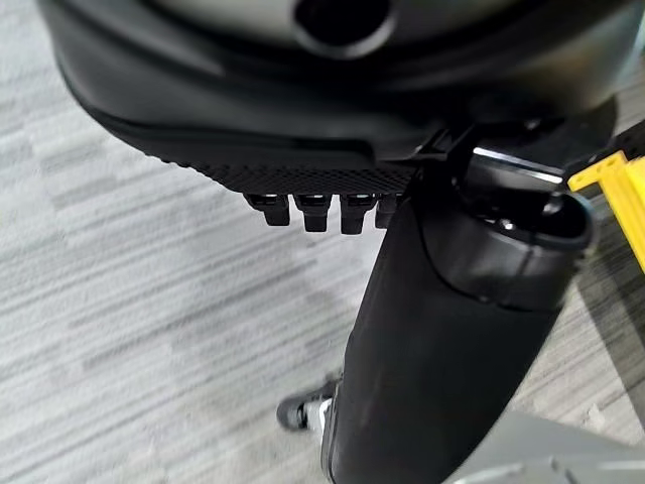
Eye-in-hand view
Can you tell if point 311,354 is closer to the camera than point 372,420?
no

